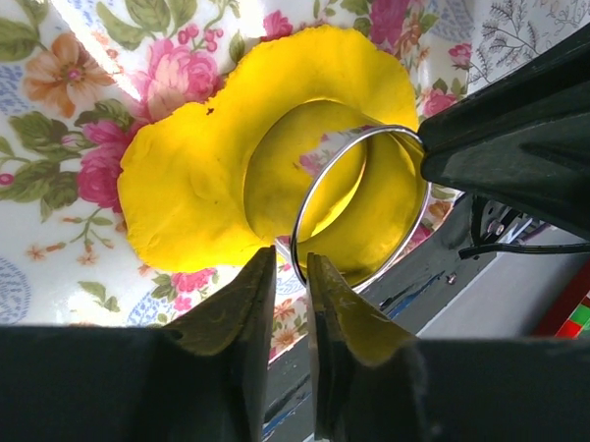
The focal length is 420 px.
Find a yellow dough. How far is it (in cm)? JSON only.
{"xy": [196, 195], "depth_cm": 14.8}
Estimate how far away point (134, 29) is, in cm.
11.8
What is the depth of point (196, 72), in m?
0.134
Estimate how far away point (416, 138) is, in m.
0.166
